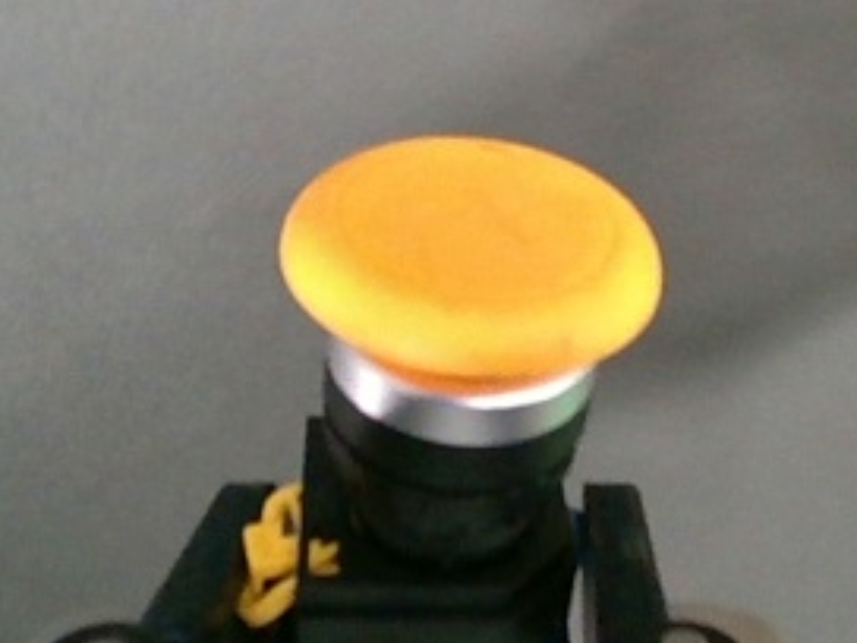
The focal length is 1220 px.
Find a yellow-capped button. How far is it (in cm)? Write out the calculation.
Pixel: (477, 263)
Opposite edges: (281, 264), (660, 264)
Span in the image = 660 − 281 = 379 px
Real span ≈ 3.8 cm
Depth = focal length × real span ÷ span in the image = 1220 × 3.8 ÷ 379 = 12.2 cm
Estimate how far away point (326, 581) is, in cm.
12.7
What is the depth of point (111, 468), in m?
0.217
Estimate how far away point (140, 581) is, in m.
0.227
